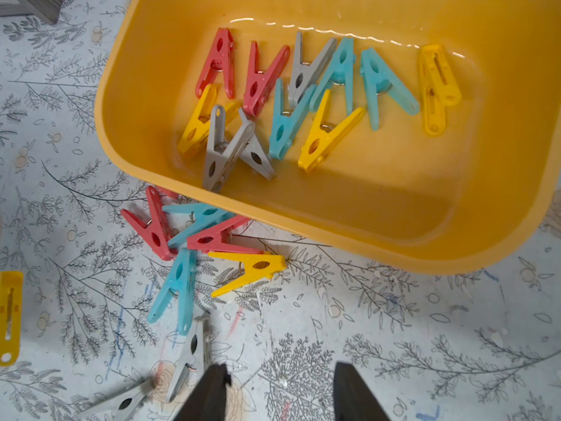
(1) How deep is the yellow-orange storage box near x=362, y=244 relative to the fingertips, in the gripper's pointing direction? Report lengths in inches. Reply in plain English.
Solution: Projected onto the approach axis, the distance from the fingertips to the yellow-orange storage box near x=362, y=244 comes to 2.0 in.
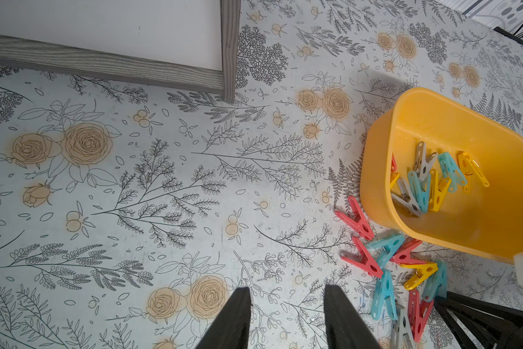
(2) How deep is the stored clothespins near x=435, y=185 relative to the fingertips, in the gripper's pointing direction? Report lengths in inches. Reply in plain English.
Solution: Projected onto the approach axis, the distance from the fingertips to the stored clothespins near x=435, y=185 comes to 7.2 in.
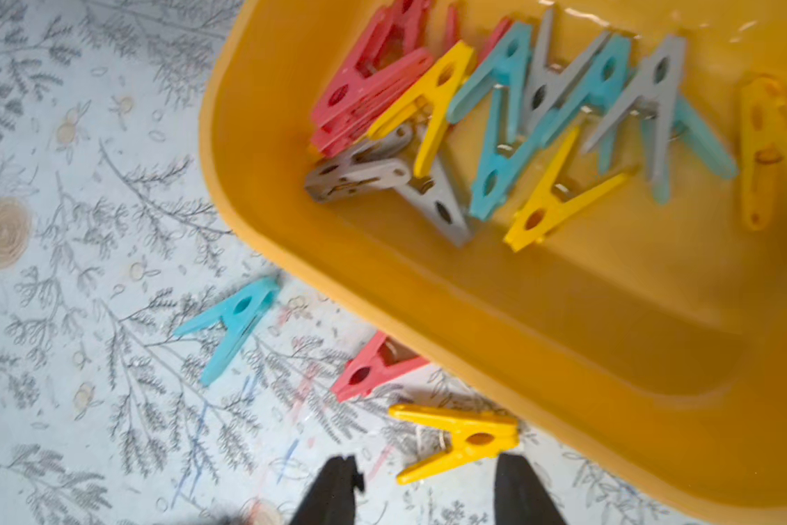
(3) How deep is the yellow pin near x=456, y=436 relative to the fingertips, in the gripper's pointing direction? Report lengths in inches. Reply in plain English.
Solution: Projected onto the approach axis, the distance from the fingertips to the yellow pin near x=456, y=436 comes to 3.0 in.
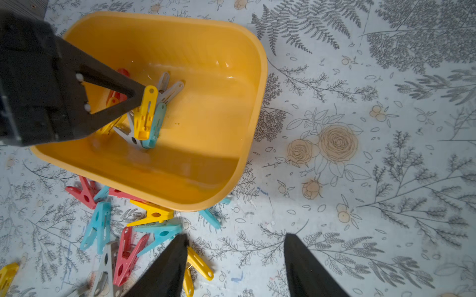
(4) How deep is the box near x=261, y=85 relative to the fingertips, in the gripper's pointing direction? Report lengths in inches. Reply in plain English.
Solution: Projected onto the approach axis, the distance from the fingertips to the box near x=261, y=85 comes to 3.3 in.
